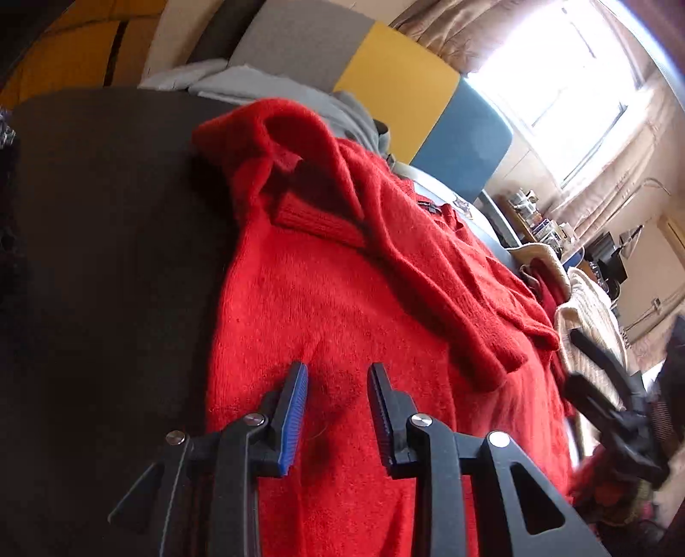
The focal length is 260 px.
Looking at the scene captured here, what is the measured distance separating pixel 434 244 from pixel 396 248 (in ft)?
0.109

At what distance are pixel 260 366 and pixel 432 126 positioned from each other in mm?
999

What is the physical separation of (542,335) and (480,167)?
906 millimetres

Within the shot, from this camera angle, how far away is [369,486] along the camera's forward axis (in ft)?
0.345

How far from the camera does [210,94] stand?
435 mm

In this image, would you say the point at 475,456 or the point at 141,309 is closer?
the point at 475,456

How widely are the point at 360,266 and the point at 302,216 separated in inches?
2.19

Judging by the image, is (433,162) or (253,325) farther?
(433,162)

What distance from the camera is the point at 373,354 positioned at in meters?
0.152

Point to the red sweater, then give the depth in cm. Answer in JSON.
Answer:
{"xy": [342, 309], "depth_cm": 16.2}

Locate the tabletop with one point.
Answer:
(107, 256)

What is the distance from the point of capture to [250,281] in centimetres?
14.6

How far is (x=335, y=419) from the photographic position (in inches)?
4.78

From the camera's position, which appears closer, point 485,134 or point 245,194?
point 245,194

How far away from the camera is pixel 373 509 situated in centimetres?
9.8

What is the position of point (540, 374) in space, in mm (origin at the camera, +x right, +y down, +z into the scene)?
(246, 91, 241)

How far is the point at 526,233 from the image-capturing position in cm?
108.9

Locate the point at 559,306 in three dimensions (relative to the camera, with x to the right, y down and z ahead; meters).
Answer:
(0.439, 0.016, 0.387)

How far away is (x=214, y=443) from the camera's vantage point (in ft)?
0.233
